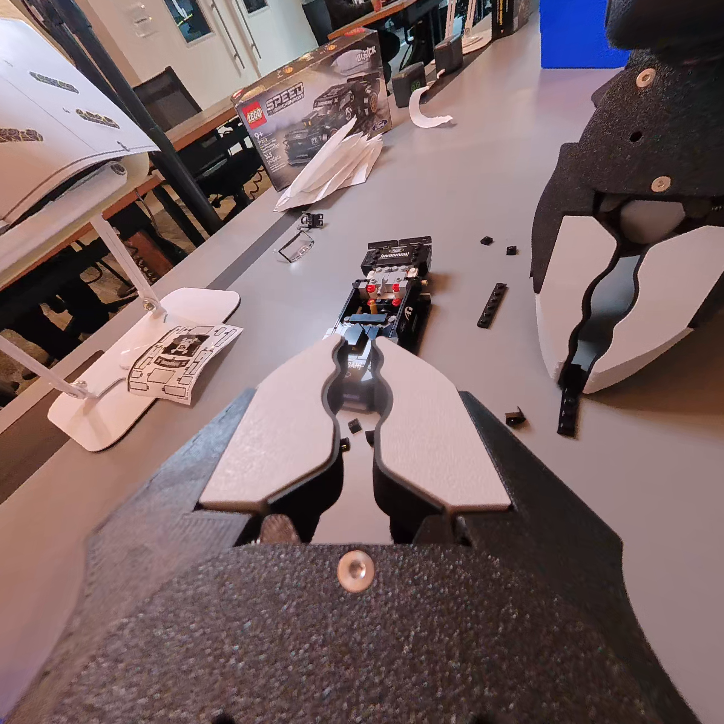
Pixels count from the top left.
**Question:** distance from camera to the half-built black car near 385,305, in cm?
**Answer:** 26.6 cm.

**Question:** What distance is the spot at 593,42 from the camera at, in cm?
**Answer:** 47.0 cm.

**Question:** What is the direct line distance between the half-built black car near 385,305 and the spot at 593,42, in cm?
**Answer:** 59.5 cm.

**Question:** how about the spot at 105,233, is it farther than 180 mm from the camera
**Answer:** Yep.

